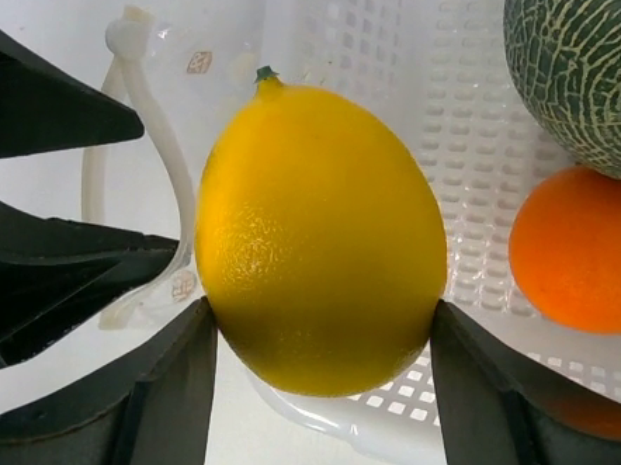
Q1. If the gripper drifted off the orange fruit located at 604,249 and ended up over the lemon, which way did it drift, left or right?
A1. Left

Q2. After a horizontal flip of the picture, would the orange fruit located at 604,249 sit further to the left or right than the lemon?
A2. Left

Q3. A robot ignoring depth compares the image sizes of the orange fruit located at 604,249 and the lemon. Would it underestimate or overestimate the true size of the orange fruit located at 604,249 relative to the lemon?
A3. Underestimate

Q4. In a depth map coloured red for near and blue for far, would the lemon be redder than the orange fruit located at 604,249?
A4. Yes

